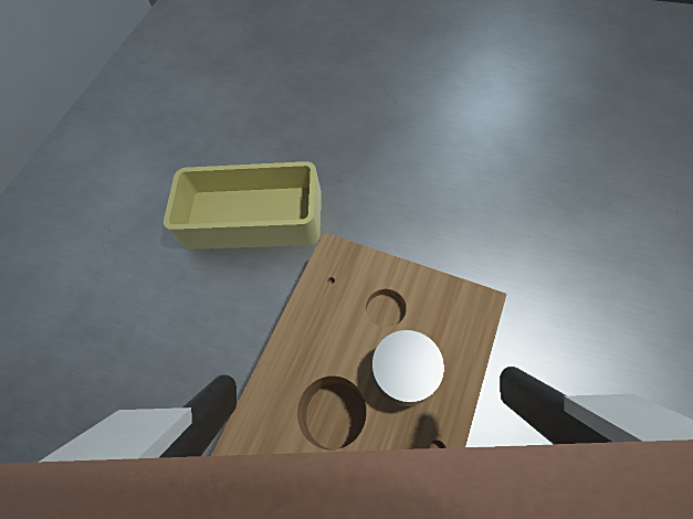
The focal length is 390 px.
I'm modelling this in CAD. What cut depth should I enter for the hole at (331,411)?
1.2 inches
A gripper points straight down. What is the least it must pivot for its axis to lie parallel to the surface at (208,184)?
0°
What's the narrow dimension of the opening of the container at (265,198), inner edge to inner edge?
2.0 inches
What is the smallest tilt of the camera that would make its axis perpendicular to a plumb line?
64°
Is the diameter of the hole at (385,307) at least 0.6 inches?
yep
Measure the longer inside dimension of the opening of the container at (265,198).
4.3 inches
